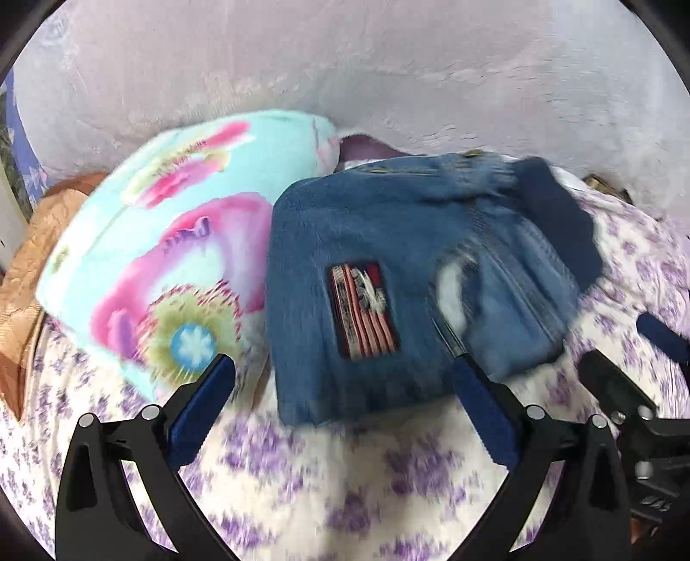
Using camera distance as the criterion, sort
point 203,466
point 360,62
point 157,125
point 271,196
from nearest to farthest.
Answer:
point 203,466
point 271,196
point 360,62
point 157,125

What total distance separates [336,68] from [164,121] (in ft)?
1.19

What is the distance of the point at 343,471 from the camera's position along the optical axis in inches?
5.24

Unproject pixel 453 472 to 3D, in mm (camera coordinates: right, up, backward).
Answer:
(72, -123, -130)

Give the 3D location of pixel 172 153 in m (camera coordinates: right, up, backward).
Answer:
(-0.251, 0.190, -0.297)

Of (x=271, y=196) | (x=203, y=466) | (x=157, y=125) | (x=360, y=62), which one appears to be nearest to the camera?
(x=203, y=466)

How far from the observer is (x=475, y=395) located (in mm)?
86

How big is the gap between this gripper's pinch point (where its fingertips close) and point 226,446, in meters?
0.10

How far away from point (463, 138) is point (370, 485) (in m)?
0.48

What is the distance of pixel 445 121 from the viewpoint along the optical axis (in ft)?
1.18

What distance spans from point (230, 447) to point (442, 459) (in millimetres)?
136

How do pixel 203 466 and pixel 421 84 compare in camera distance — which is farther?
pixel 421 84

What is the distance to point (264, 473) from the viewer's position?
12.7 centimetres

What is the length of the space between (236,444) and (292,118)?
1.270ft

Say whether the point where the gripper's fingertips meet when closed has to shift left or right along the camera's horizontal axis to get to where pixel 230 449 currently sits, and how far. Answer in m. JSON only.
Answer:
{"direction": "left", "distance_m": 0.071}

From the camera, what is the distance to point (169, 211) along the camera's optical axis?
22.4cm

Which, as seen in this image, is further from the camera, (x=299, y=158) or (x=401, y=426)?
(x=299, y=158)

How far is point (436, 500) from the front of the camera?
0.12m

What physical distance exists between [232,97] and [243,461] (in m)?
0.51

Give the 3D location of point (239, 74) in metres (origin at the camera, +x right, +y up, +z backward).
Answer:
(-0.173, 0.351, -0.318)

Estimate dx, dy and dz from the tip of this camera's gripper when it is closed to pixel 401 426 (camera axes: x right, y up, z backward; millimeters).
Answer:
(38, -58, -22)

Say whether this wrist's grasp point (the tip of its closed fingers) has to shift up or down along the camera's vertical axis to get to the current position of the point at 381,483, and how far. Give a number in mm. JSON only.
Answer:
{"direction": "down", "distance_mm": 88}

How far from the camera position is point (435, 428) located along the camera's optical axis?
15.0 cm

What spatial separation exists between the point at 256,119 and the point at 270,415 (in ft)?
1.23

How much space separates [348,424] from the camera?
153 mm

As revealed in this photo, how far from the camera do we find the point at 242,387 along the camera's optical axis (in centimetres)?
15.7

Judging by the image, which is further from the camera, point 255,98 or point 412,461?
point 255,98
